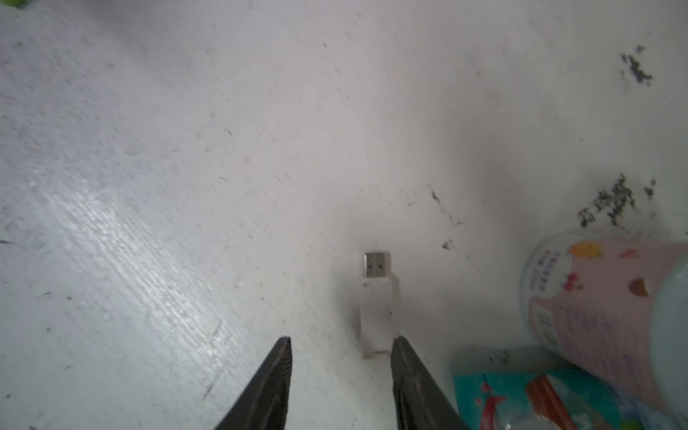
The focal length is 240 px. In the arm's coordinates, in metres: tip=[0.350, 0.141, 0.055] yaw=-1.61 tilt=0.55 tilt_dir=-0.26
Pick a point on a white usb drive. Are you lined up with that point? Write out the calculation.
White usb drive: pixel (378, 312)
Going straight down, the gripper lands at: (333, 314)
Offset right in the image: about 0.026 m
Offset up in the image: about 0.002 m
Image right, in the arm's axes = (cos(yaw), sin(yaw)) = (cos(-1.61), sin(-1.61)) = (-0.039, -0.999)
Image up, in the arm's axes = (-sin(yaw), cos(yaw)) = (0.999, -0.039)
Move = offset right * image right + offset up * image up = 0.026 * (-0.039, -0.999) + 0.002 * (0.999, -0.039) = (0.001, -0.026) m
Target = tip + move = (0.350, 0.141) + (0.001, -0.026) = (0.351, 0.115) m
Length of the move = sqrt(0.001^2 + (-0.026)^2) = 0.026 m
Lined up (within 0.02 m)? 0.026 >= 0.02, so no
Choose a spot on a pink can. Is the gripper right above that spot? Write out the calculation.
Pink can: pixel (603, 308)
Going straight down, the gripper lands at: (333, 314)
Offset right in the image: about 0.124 m
Offset up in the image: about 0.012 m
Image right, in the arm's axes = (cos(yaw), sin(yaw)) = (cos(-1.61), sin(-1.61)) = (-0.039, -0.999)
Image up, in the arm's axes = (-sin(yaw), cos(yaw)) = (0.999, -0.039)
Move = offset right * image right + offset up * image up = 0.124 * (-0.039, -0.999) + 0.012 * (0.999, -0.039) = (0.007, -0.124) m
Target = tip + move = (0.350, 0.141) + (0.007, -0.124) = (0.357, 0.017) m
Length of the move = sqrt(0.007^2 + (-0.124)^2) = 0.124 m
Lined up (within 0.02 m)? 0.124 >= 0.02, so no
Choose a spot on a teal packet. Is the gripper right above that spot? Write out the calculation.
Teal packet: pixel (540, 394)
Going straight down, the gripper lands at: (333, 314)
Offset right in the image: about 0.114 m
Offset up in the image: about -0.038 m
Image right, in the arm's axes = (cos(yaw), sin(yaw)) = (cos(-1.61), sin(-1.61)) = (-0.039, -0.999)
Image up, in the arm's axes = (-sin(yaw), cos(yaw)) = (0.999, -0.039)
Move = offset right * image right + offset up * image up = 0.114 * (-0.039, -0.999) + (-0.038) * (0.999, -0.039) = (-0.042, -0.112) m
Target = tip + move = (0.350, 0.141) + (-0.042, -0.112) = (0.308, 0.029) m
Length of the move = sqrt((-0.042)^2 + (-0.112)^2) = 0.120 m
Lined up (within 0.02 m)? 0.120 >= 0.02, so no
